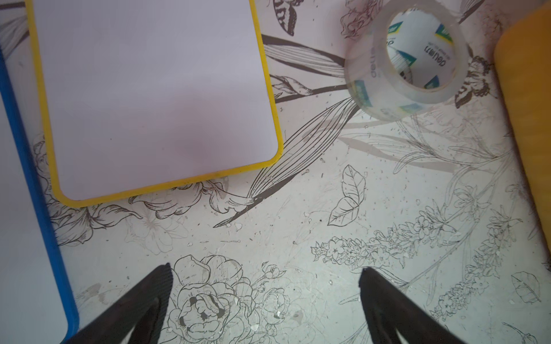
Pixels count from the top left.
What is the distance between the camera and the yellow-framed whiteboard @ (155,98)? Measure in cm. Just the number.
19.1
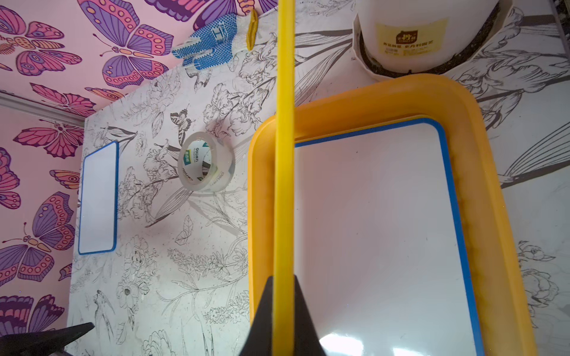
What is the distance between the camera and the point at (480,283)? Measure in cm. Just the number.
17.9
